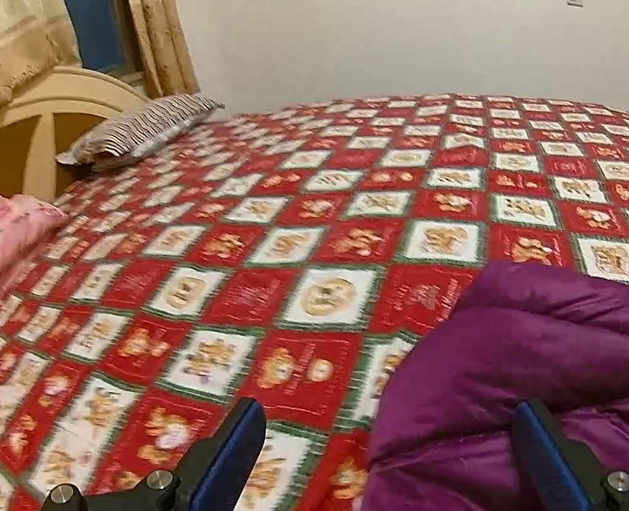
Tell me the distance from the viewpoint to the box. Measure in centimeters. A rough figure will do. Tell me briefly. This photo doesn't show any box.
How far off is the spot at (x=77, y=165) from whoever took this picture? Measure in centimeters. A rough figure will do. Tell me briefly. The depth is 103 centimetres.
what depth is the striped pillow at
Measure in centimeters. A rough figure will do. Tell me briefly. I'd estimate 98 centimetres.
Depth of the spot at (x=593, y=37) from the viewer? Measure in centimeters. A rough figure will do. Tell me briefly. Roughly 120 centimetres from the viewpoint.
